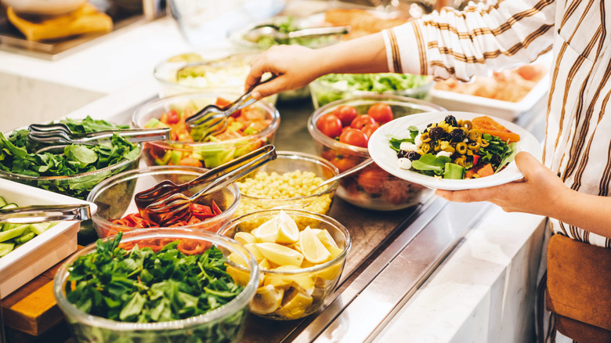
**Taking depth into account, what's the distance between the bowl of green salad located at column 369, row 87 and the glass bowl located at column 146, row 178, in inches? Tell me briefly.**
About 21 in apart.

**Distance from the bowl of lemon wedge located at column 291, row 259 to the serving tong located at column 68, row 137, in inches? Tell me briefly.**
Looks like 15 in.

**Does a 10 in opening suffice to grasp the bowl of lemon wedge located at column 291, row 259 across its width?**
Yes.

**Whats the length of the white ceramic dish located at column 431, row 182
Measure in inches. Tell me briefly.**
Best guess, 9 in.

**What's the physical length of the bowl of green salad located at column 369, row 87, in inches? Tell me briefly.**
Looks like 9 in.

